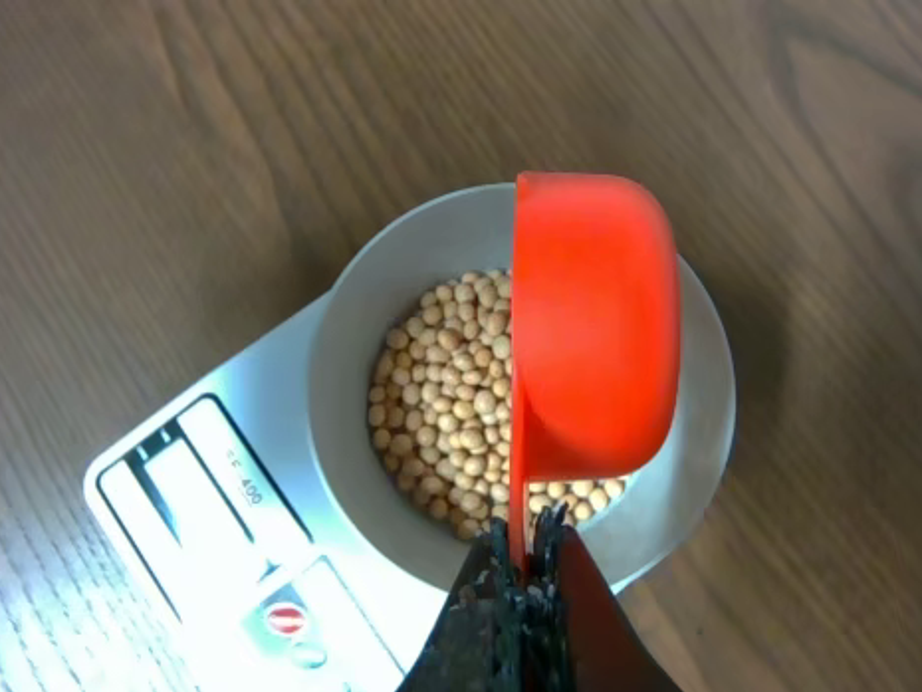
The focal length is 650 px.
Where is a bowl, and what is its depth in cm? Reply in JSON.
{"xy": [449, 238], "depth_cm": 20.1}
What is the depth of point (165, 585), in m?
0.227
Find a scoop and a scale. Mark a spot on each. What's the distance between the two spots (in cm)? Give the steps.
Scoop: at (595, 328), depth ~ 9.5 cm
Scale: at (304, 617), depth ~ 22.4 cm
Difference across the image ~ 12.7 cm
Depth difference = 22.4 - 9.5 = 12.9 cm
Straight-line distance = sqrt(difference across the image**2 + depth difference**2) = sqrt(12.7**2 + 12.9**2) = 18.1 cm
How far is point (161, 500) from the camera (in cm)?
23.1
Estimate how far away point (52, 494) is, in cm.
24.6
